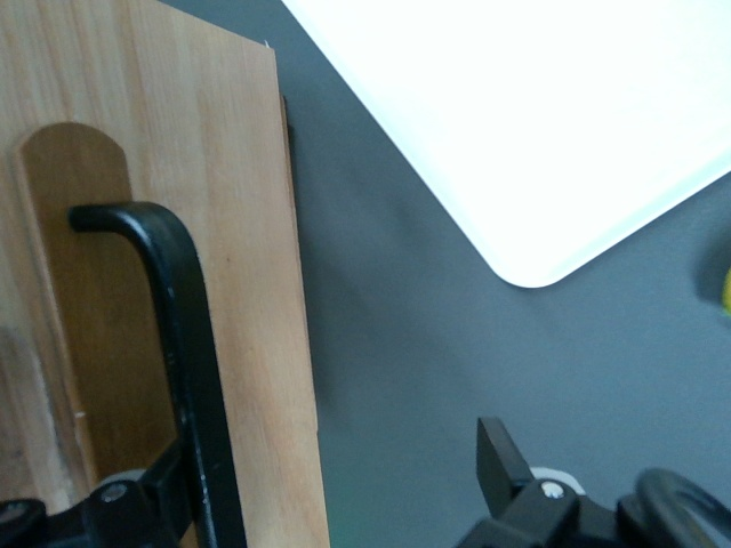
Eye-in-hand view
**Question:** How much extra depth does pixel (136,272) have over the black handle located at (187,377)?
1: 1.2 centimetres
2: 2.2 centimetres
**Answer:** 2

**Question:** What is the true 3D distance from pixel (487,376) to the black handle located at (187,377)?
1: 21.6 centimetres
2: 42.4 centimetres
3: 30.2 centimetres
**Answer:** 3

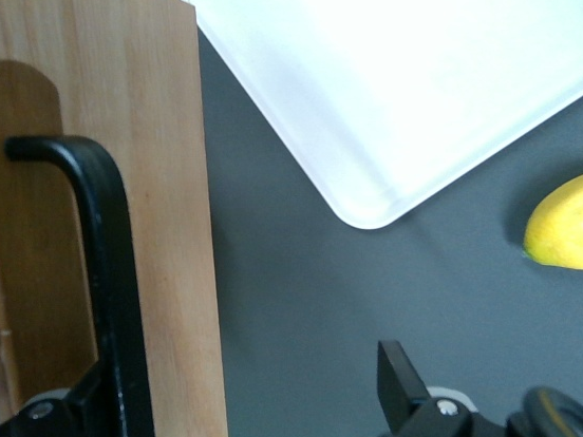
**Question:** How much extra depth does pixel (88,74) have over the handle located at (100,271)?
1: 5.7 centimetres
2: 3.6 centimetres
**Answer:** 2

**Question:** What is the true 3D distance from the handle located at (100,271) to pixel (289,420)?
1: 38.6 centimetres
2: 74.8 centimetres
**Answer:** 1

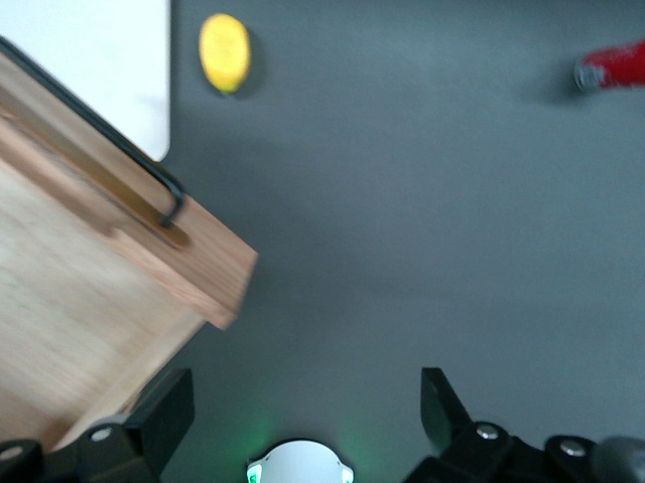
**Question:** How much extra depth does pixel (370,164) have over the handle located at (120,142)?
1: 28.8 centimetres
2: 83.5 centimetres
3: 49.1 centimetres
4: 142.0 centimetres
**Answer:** 1

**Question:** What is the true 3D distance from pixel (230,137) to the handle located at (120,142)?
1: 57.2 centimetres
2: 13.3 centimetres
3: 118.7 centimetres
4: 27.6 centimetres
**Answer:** 4

